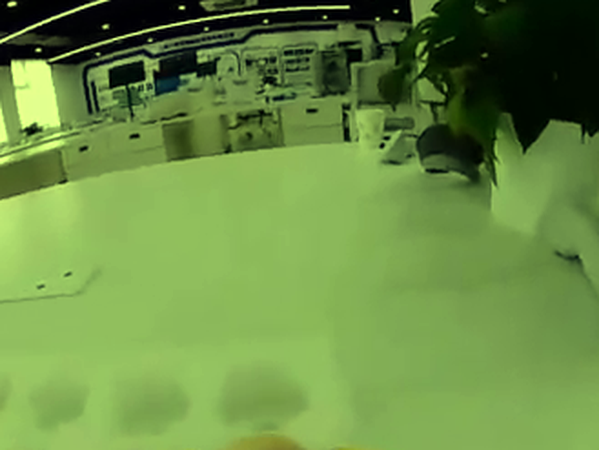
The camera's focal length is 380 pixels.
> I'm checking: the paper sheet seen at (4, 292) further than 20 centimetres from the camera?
Yes.
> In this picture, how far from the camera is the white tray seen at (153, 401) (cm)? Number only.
15.4
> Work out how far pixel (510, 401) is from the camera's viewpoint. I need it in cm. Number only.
17.3
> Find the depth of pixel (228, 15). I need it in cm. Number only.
570.8
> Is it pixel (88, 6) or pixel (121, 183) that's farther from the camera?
pixel (88, 6)
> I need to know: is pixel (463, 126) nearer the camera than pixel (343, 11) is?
Yes.
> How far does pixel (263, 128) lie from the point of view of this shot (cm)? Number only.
559.2
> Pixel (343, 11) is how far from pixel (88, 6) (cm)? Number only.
404.0
